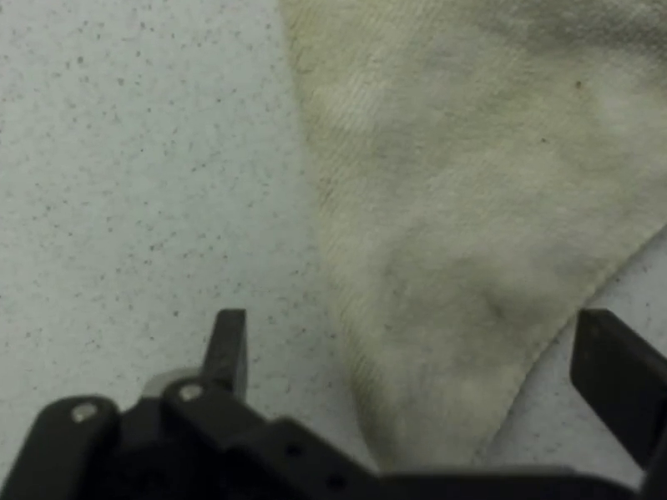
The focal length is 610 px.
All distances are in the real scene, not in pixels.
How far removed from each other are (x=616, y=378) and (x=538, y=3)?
0.364 ft

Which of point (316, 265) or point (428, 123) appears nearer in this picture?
point (428, 123)

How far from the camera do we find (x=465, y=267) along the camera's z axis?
0.220 m

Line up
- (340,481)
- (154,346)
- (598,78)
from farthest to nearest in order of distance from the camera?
(154,346) > (598,78) > (340,481)

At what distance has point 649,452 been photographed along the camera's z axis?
0.445 feet

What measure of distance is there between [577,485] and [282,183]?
153 mm

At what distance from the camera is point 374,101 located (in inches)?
8.22

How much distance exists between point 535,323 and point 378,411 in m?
0.065

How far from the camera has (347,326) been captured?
0.227 m

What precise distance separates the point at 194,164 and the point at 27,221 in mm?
79

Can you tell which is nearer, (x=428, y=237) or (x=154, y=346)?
(x=428, y=237)

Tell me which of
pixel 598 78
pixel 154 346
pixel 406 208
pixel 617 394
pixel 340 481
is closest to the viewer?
pixel 340 481

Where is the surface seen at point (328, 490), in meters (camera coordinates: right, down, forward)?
(-0.001, 0.033, 0.084)

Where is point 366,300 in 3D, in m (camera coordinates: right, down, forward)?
(0.012, 0.019, 0.225)

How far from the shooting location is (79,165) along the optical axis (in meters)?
0.235

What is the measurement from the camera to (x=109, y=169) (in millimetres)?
233

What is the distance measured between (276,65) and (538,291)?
4.72 inches

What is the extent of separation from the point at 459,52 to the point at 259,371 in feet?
0.470

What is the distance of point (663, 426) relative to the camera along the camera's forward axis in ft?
0.425

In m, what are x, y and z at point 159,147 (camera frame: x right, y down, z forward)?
(-0.066, -0.039, 0.228)

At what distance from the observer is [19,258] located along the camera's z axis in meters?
0.251

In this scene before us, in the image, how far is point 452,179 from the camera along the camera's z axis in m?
0.212

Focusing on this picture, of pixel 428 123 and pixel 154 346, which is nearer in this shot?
pixel 428 123
